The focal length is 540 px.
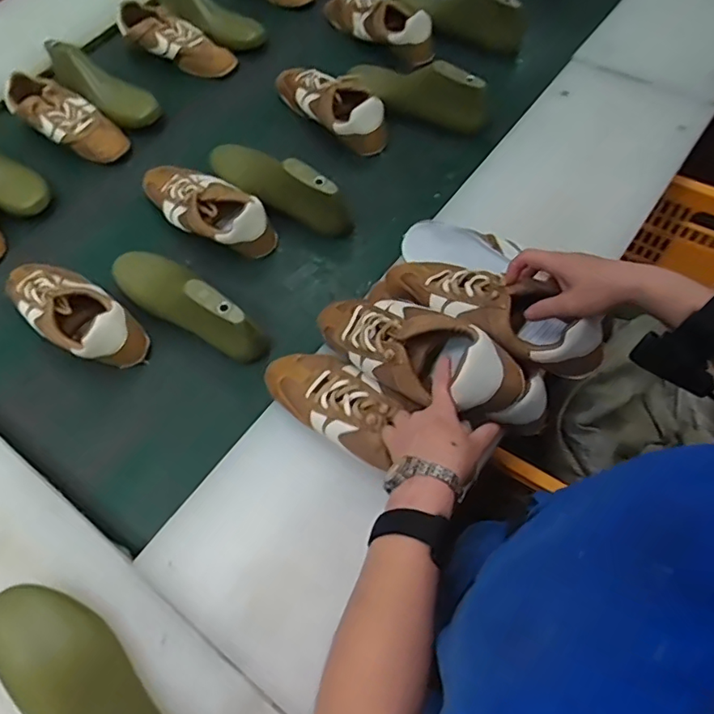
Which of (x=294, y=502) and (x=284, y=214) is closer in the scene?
(x=294, y=502)

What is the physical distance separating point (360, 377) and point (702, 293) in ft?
1.08

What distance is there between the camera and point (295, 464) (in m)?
0.62

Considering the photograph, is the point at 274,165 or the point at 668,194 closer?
the point at 274,165

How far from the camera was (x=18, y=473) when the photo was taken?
0.64 metres

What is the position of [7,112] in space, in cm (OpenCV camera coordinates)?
(-63.9, -44.8, 99.5)

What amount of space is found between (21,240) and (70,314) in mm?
236

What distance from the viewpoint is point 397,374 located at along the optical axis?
1.799ft

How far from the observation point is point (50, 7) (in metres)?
1.22

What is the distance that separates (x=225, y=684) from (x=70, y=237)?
0.67 m

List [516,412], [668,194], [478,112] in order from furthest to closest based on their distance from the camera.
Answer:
[668,194] → [478,112] → [516,412]

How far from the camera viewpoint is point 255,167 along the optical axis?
79.4 cm

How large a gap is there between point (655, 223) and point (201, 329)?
861mm

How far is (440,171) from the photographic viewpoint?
2.867 ft

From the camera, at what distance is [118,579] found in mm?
571

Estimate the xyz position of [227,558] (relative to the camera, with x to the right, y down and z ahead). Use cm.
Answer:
(-13.5, 21.1, 56.8)

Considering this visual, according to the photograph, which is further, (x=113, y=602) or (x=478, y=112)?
(x=478, y=112)

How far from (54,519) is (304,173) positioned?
53.6 centimetres

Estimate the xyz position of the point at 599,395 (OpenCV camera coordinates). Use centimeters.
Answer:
(32.3, 5.1, 72.3)

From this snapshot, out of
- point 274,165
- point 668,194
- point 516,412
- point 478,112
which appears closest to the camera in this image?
point 516,412

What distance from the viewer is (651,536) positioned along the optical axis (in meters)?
0.24

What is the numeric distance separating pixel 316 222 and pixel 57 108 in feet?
1.71

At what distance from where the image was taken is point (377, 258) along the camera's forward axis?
0.80 m
